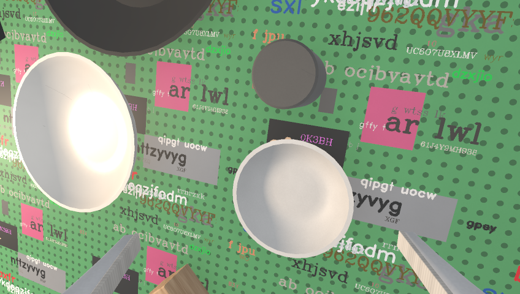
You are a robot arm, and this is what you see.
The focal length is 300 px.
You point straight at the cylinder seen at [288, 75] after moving 13 millimeters right and 49 millimeters up.
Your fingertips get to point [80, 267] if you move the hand 196 millimeters left, 157 millimeters down and 178 millimeters forward.
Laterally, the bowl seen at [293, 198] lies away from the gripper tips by 21 millimeters right.
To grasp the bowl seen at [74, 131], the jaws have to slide left.
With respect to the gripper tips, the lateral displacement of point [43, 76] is 196 millimeters left.
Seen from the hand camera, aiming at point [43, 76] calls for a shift up.
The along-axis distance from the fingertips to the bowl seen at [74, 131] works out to 188 millimeters.
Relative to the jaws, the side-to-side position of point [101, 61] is 147 millimeters left.
